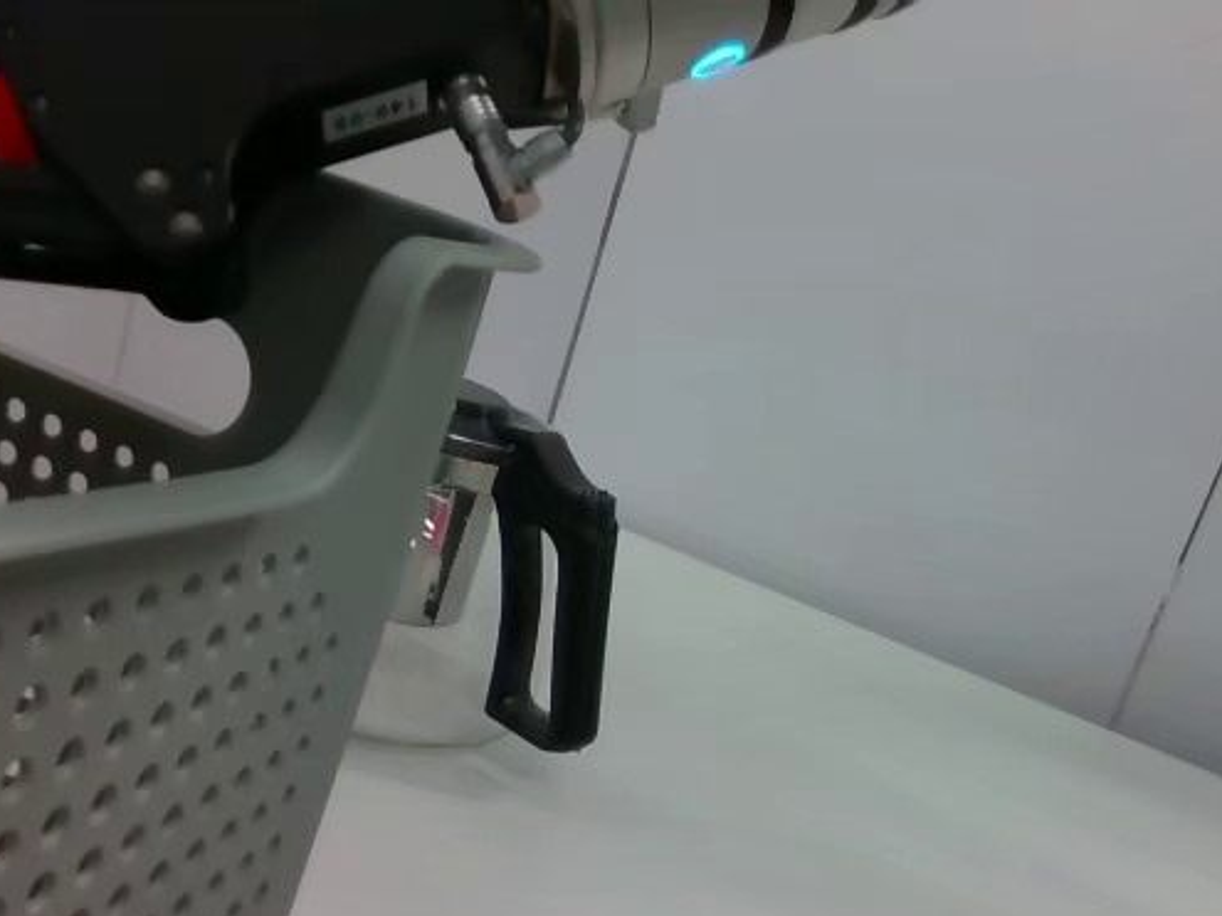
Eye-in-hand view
1. What's your best estimate of how long the black handle is? Use cm.
Roughly 10.8 cm.
2. Estimate the camera's range to the black handle. Use cm.
The depth is 49.5 cm.
